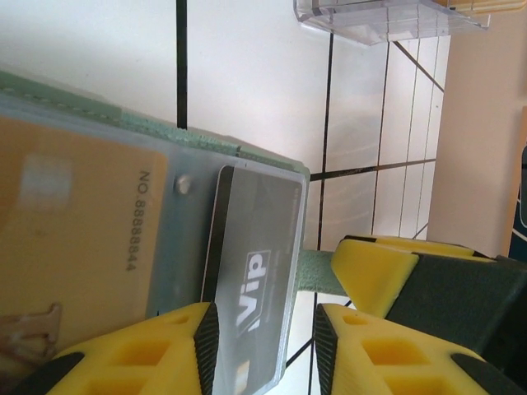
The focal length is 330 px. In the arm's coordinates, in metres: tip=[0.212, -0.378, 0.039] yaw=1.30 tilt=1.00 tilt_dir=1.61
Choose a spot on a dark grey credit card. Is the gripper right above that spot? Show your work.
Dark grey credit card: at (257, 206)
Spot straight below the gripper: (215, 298)
Error right in the image ≈ 0.022 m
Error up in the image ≈ 0.027 m
Image right, in the arm's axes = (cos(yaw), sin(yaw)) = (cos(1.30), sin(1.30)) = (0.267, 0.964)
Image up, in the arm's axes = (-sin(yaw), cos(yaw)) = (-0.964, 0.267)
Move = error right × image right + error up × image up = 0.022 × (0.267, 0.964) + 0.027 × (-0.964, 0.267) = (-0.020, 0.028) m
Target = tip + move = (0.212, -0.378) + (-0.020, 0.028) = (0.192, -0.350) m
Length of the move = √((-0.020)² + 0.028²) = 0.034 m
Lined up (within 0.02 m)? 0.034 ≥ 0.02, so no
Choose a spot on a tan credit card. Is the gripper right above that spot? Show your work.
Tan credit card: at (81, 197)
Spot straight below the gripper: (215, 298)
Error right in the image ≈ -0.038 m
Error up in the image ≈ 0.039 m
Image right, in the arm's axes = (cos(yaw), sin(yaw)) = (cos(1.30), sin(1.30)) = (0.267, 0.964)
Image up, in the arm's axes = (-sin(yaw), cos(yaw)) = (-0.964, 0.267)
Move = error right × image right + error up × image up = -0.038 × (0.267, 0.964) + 0.039 × (-0.964, 0.267) = (-0.048, -0.026) m
Target = tip + move = (0.212, -0.378) + (-0.048, -0.026) = (0.164, -0.404) m
Length of the move = √((-0.048)² + (-0.026)²) = 0.055 m
Lined up (within 0.02 m)? 0.055 ≥ 0.02, so no
